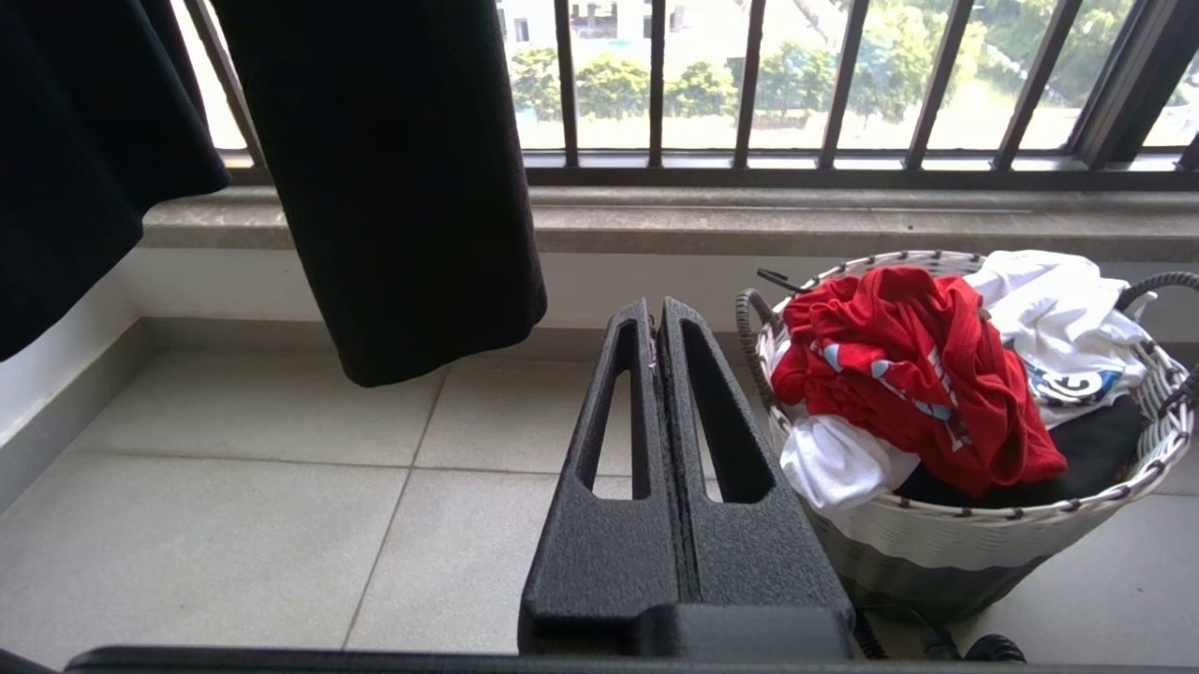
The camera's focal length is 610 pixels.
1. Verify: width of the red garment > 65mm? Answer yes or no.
Yes
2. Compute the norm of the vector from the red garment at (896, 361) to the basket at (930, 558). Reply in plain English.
The real-world distance between the red garment at (896, 361) and the basket at (930, 558) is approximately 196mm.
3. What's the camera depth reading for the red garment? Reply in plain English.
Measured from the camera, the red garment is 476mm away.
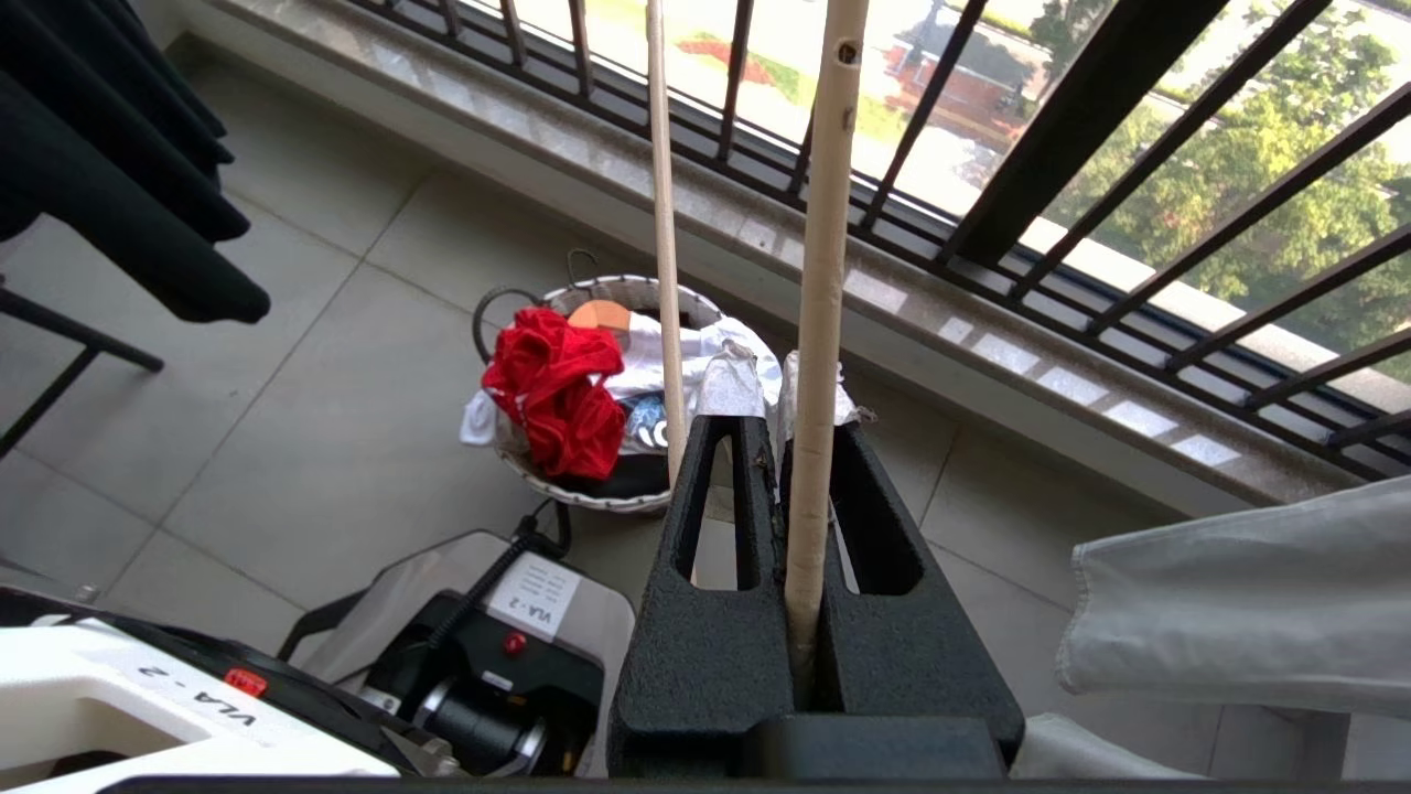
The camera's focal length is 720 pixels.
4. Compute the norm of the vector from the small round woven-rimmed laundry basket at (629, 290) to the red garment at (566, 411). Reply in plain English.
The real-world distance between the small round woven-rimmed laundry basket at (629, 290) and the red garment at (566, 411) is approximately 239mm.
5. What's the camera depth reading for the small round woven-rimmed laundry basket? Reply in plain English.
Measured from the camera, the small round woven-rimmed laundry basket is 1073mm away.
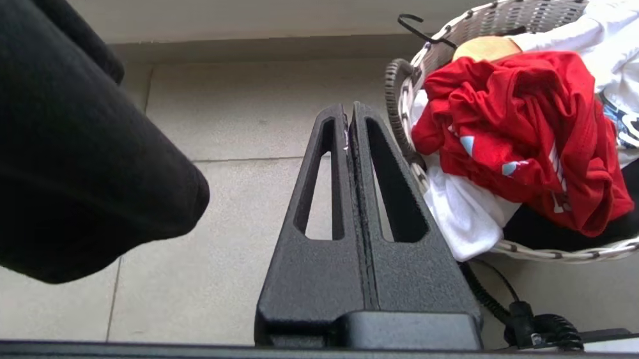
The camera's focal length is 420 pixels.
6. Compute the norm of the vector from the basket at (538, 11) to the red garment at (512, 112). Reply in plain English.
The real-world distance between the basket at (538, 11) and the red garment at (512, 112) is approximately 288mm.
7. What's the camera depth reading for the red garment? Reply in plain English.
Measured from the camera, the red garment is 375mm away.
